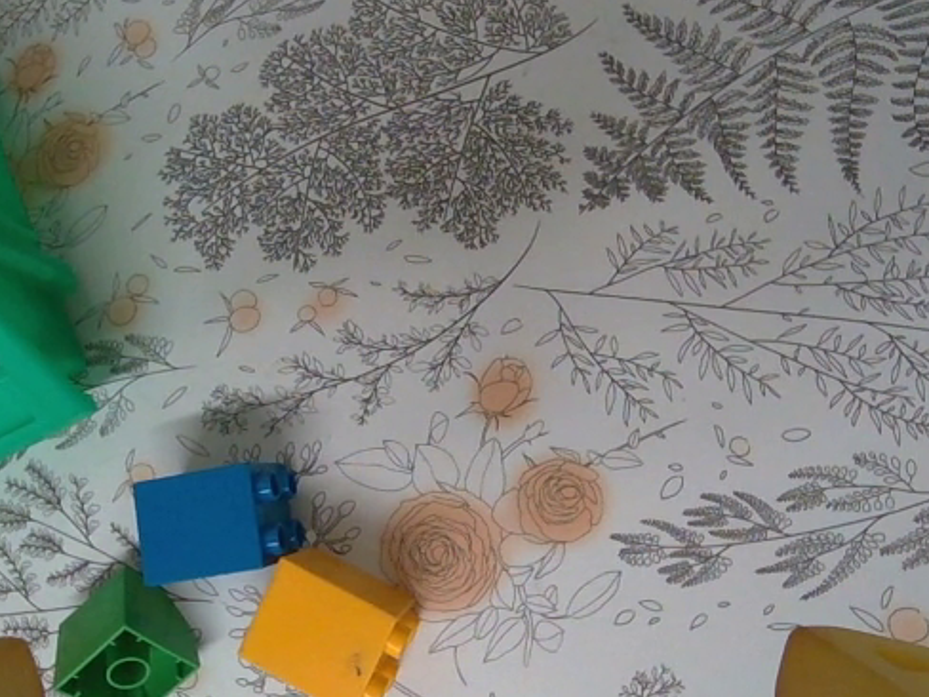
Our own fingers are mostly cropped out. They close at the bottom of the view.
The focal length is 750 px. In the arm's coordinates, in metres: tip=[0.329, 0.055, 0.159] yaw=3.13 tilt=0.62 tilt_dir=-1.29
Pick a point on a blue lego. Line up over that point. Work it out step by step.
Blue lego: pixel (216, 522)
Where the gripper would land: (501, 567)
Offset right in the picture: about -0.081 m
Offset up in the picture: about 0.016 m
Picture right, in the arm's axes = (cos(yaw), sin(yaw)) = (cos(3.13), sin(3.13)) = (-1.000, 0.012)
Picture up, in the arm's axes = (-sin(yaw), cos(yaw)) = (-0.012, -1.000)
Move = offset right * picture right + offset up * picture up = -0.081 * (-1.000, 0.012) + 0.016 * (-0.012, -1.000) = (0.081, -0.017) m
Goal = tip + move = (0.329, 0.055) + (0.081, -0.017) = (0.410, 0.038) m
Length of the move = sqrt(0.081^2 + (-0.017)^2) = 0.083 m
Lined up already (within 0.02 m)? 0.083 >= 0.02, so no
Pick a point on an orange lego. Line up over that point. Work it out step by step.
Orange lego: pixel (330, 631)
Where the gripper would land: (501, 567)
Offset right in the picture: about -0.047 m
Offset up in the picture: about -0.015 m
Picture right, in the arm's axes = (cos(yaw), sin(yaw)) = (cos(3.13), sin(3.13)) = (-1.000, 0.012)
Picture up, in the arm's axes = (-sin(yaw), cos(yaw)) = (-0.012, -1.000)
Move = offset right * picture right + offset up * picture up = -0.047 * (-1.000, 0.012) + (-0.015) * (-0.012, -1.000) = (0.047, 0.014) m
Goal = tip + move = (0.329, 0.055) + (0.047, 0.014) = (0.376, 0.069) m
Length of the move = sqrt(0.047^2 + 0.014^2) = 0.049 m
Lined up already (within 0.02 m)? 0.049 >= 0.02, so no
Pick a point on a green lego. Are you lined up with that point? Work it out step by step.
Green lego: pixel (126, 646)
Where the gripper would land: (501, 567)
Offset right in the picture: about -0.117 m
Offset up in the picture: about -0.022 m
Picture right, in the arm's axes = (cos(yaw), sin(yaw)) = (cos(3.13), sin(3.13)) = (-1.000, 0.012)
Picture up, in the arm's axes = (-sin(yaw), cos(yaw)) = (-0.012, -1.000)
Move = offset right * picture right + offset up * picture up = -0.117 * (-1.000, 0.012) + (-0.022) * (-0.012, -1.000) = (0.117, 0.021) m
Goal = tip + move = (0.329, 0.055) + (0.117, 0.021) = (0.446, 0.076) m
Length of the move = sqrt(0.117^2 + 0.021^2) = 0.119 m
Lined up (within 0.02 m)? 0.119 >= 0.02, so no
